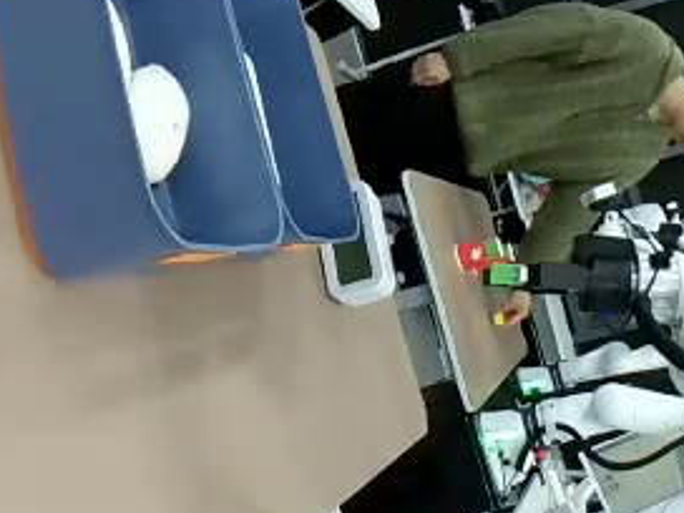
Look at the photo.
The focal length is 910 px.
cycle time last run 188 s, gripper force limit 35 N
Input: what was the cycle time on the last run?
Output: The last run's cycle time was 188 s.
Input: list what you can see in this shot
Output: A blue compartmented container with a white rounded object in it, a white device with a dark screen, tabletops, a person in a green top, white and black robot arms, and small red, green and yellow items.
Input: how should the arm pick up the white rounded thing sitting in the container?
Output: Come in from the open side and grip it gently, since its smooth curved surface could slip.
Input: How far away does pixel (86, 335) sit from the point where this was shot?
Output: From the viewpoint of this photo, pixel (86, 335) is 57.2 cm away.
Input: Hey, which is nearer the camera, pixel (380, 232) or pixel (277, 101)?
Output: Looking at pixel (380, 232) and pixel (277, 101), what sits nearer the lens is pixel (277, 101).
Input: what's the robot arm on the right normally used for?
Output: It's normally used to pick up, move and place objects.
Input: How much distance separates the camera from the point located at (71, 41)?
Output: Judging by eye, the point located at (71, 41) is 51.9 cm from the camera.
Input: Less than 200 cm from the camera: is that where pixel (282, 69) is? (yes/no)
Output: Yes
